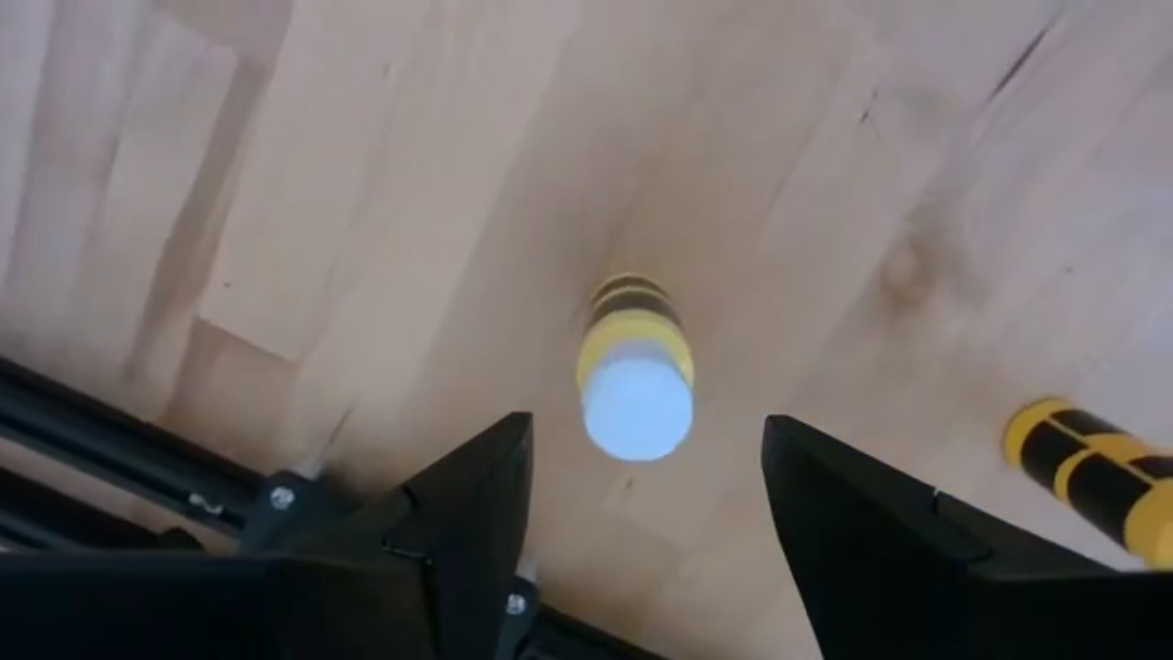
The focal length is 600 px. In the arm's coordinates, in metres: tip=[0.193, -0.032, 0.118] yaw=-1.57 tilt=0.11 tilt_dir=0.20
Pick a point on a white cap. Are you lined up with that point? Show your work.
White cap: pixel (638, 374)
Going straight down, the gripper lands at: (637, 381)
Error right in the image ≈ 0.001 m
Error up in the image ≈ 0.001 m
Image right, in the arm's axes = (cos(yaw), sin(yaw)) = (cos(-1.57), sin(-1.57)) = (0.001, -1.000)
Image up, in the arm's axes = (-sin(yaw), cos(yaw)) = (1.000, 0.001)
Move = error right * image right + error up * image up = 0.001 * (0.001, -1.000) + 0.001 * (1.000, 0.001) = (0.001, -0.001) m
Target = tip + move = (0.193, -0.032) + (0.001, -0.001) = (0.194, -0.033) m
Length of the move = sqrt(0.001^2 + (-0.001)^2) = 0.001 m
Lined up (within 0.02 m)? 0.001 < 0.02, so yes
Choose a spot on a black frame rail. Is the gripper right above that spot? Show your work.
Black frame rail: pixel (110, 457)
Going straight down, the gripper lands at: (637, 381)
Error right in the image ≈ -0.218 m
Error up in the image ≈ -0.066 m
Image right, in the arm's axes = (cos(yaw), sin(yaw)) = (cos(-1.57), sin(-1.57)) = (0.001, -1.000)
Image up, in the arm's axes = (-sin(yaw), cos(yaw)) = (1.000, 0.001)
Move = error right * image right + error up * image up = -0.218 * (0.001, -1.000) + (-0.066) * (1.000, 0.001) = (-0.066, 0.218) m
Target = tip + move = (0.193, -0.032) + (-0.066, 0.218) = (0.127, 0.186) m
Length of the move = sqrt((-0.066)^2 + 0.218^2) = 0.228 m
Lined up (within 0.02 m)? 0.228 >= 0.02, so no
